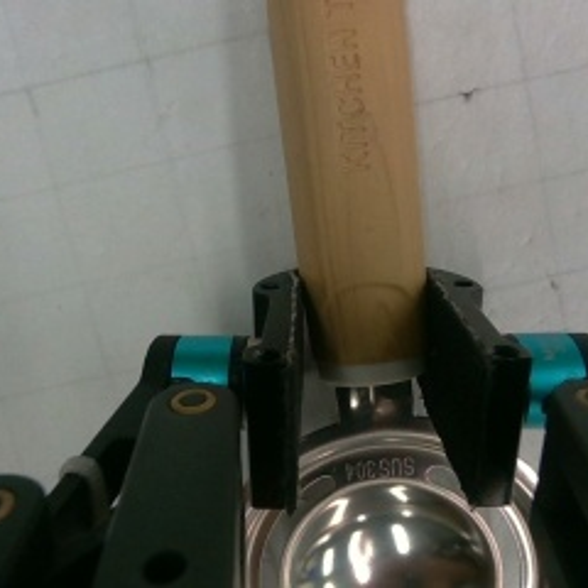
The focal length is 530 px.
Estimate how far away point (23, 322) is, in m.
0.109
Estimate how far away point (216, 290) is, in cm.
10.9
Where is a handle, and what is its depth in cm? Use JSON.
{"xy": [336, 37], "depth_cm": 7.9}
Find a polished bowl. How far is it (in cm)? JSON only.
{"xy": [383, 527], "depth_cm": 8.8}
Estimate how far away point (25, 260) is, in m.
0.108
